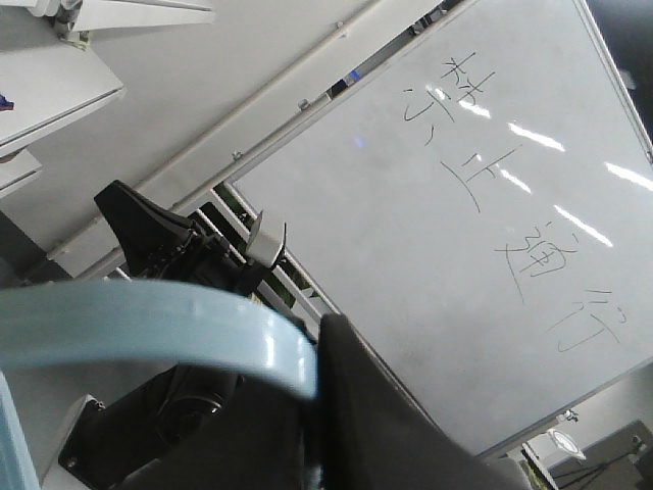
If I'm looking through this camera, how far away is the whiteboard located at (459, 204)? Maybe 1.28m.
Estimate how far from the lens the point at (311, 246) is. Roughly 1.31m.
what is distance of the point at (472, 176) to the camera Depth: 1.25m.
